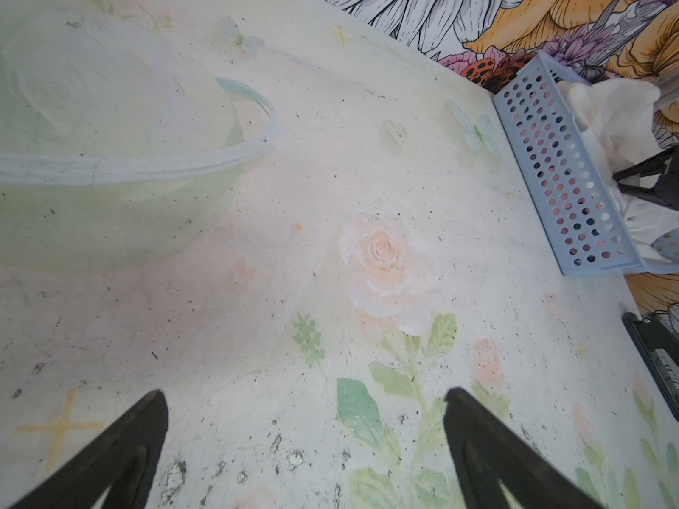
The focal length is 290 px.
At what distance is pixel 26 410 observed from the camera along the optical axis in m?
0.120

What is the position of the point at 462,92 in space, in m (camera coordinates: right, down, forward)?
(0.198, -0.248, 0.486)

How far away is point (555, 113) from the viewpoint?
456 mm

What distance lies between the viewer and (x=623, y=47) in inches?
20.97

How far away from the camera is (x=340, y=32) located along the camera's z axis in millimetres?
355

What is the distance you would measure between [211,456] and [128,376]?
62 millimetres

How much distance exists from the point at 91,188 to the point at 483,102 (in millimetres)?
571

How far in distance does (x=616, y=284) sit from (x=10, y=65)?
2.621 feet

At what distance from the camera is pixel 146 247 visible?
0.547 ft

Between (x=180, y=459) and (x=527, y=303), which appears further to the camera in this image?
(x=527, y=303)

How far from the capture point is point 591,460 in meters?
0.346

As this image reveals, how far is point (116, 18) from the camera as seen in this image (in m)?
0.200

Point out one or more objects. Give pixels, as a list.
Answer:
- clear bowl [87,166]

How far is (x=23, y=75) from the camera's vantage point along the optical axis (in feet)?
0.511

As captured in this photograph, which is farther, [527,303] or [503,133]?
[503,133]

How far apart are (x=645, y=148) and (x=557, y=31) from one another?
21.0cm

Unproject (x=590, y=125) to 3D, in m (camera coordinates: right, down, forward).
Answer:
(0.370, -0.181, 0.467)

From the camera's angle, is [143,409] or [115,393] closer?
[143,409]
